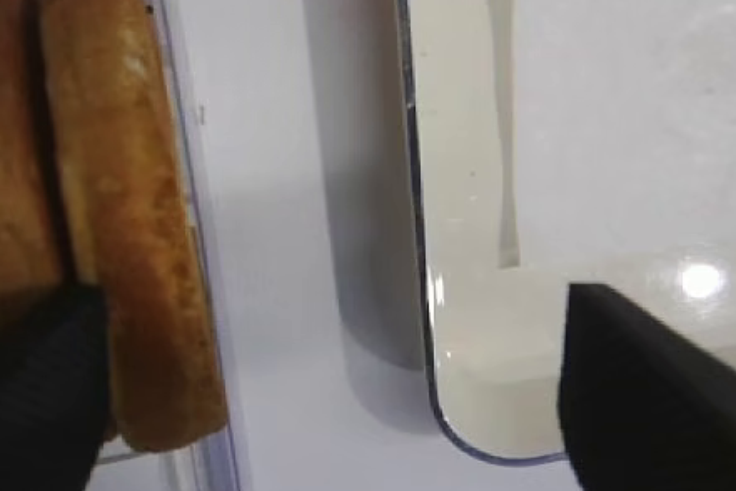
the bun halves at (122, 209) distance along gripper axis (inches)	0.3
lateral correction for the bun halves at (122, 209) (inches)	left: 1.3
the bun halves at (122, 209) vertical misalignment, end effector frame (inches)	up: 0.7
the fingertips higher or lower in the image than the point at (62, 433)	higher
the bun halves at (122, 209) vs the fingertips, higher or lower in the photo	higher
